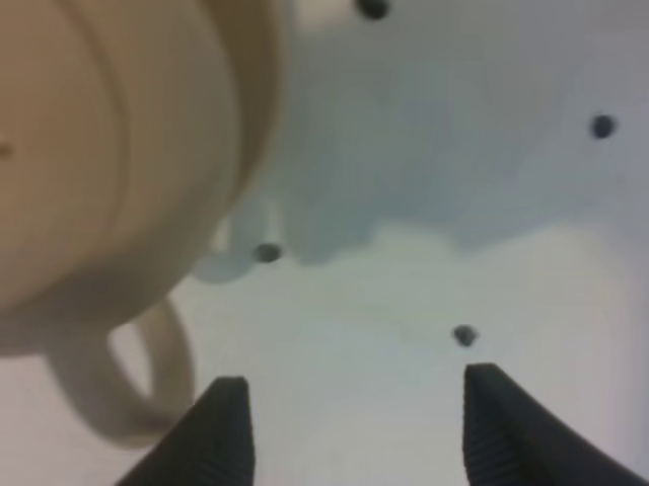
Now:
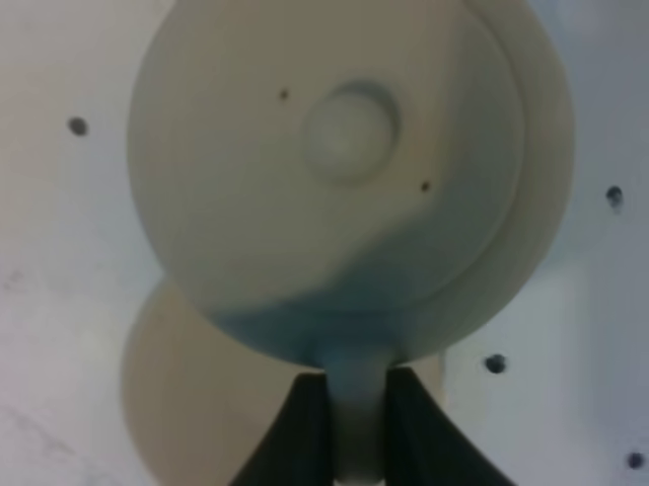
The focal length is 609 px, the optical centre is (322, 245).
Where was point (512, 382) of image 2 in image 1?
[403, 27]
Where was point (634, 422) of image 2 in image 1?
[594, 66]
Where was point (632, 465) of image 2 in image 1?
[594, 132]
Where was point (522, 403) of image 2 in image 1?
[423, 60]
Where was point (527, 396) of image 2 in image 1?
[429, 47]
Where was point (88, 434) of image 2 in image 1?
out of view
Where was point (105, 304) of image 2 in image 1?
out of view
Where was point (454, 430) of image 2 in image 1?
on the gripper
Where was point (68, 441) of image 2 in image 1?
out of view
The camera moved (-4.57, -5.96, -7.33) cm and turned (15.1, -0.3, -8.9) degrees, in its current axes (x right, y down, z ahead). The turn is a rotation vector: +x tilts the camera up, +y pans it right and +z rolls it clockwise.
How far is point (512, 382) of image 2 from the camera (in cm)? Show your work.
In image 1: (403, 27)
Lens distortion: small
Without the rotation = (403, 27) rotated by (-15.1, 0.3, 8.9) degrees = (421, 210)
Shift in y = 210 − 382 = -172 px
Pixels from centre = 210 − 245 = -35 px
Depth = (focal length × move down − pixels from centre × move ahead) / shift = (609 × (-5.96) − (-35) × (-7.33)) / (-172) = (-3629.64 − 256.55) / (-172) = -3886.19 / (-172) = 22.6 cm
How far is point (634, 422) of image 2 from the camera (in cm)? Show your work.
In image 1: (594, 66)
Lens distortion: small
Without the rotation = (594, 66) rotated by (-15.1, 0.3, 8.9) degrees = (601, 273)
Shift in y = 273 − 422 = -149 px
Pixels from centre = 273 − 245 = 28 px
Depth = (focal length × move down − pixels from centre × move ahead) / shift = (609 × (-5.96) − 28 × (-7.33)) / (-149) = (-3629.64 − (-205.24)) / (-149) = -3424.4 / (-149) = 23.0 cm
